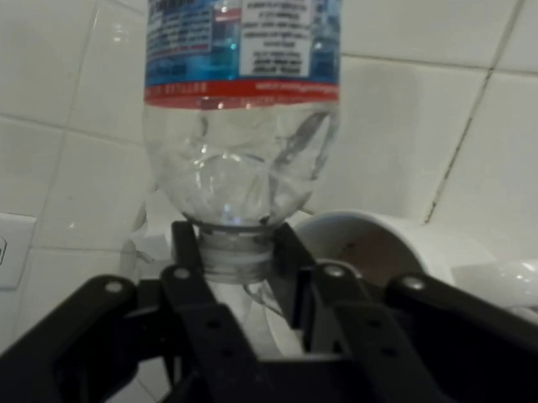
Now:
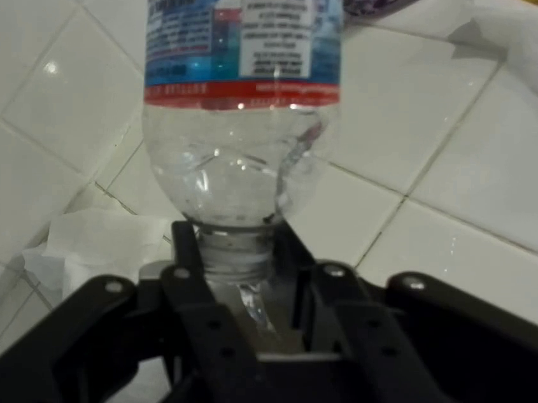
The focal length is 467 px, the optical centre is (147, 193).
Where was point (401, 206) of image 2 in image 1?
[488, 83]
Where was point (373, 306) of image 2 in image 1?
on the gripper
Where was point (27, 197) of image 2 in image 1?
[117, 187]
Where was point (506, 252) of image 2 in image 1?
out of view
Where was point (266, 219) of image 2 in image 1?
moved
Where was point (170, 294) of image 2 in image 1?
on the gripper
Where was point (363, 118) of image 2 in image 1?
out of view
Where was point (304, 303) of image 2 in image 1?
on the gripper
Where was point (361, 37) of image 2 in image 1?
out of view
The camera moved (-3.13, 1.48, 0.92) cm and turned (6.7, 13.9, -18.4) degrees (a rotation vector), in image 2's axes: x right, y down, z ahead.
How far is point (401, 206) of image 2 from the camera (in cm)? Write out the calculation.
In image 1: (488, 83)
Lens distortion: small
Corrected for the turn = (488, 83) rotated by (-6.7, -13.9, 18.4) degrees = (344, 230)
Disparity in x = 344 - 401 = -57 px
Pixels from centre = 344 - 147 = 197 px
Depth = (focal length · move right - pixels from centre · move ahead) / disparity = (467 · (-3.13) - 197 · 0.92) / (-57) = (-1461.71 - 181.24) / (-57) = -1642.95 / (-57) = 28.8 cm
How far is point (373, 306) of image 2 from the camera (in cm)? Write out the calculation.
In image 1: it moves with the camera, so can't triangulate
Depth by eye ≈ 10.5 cm
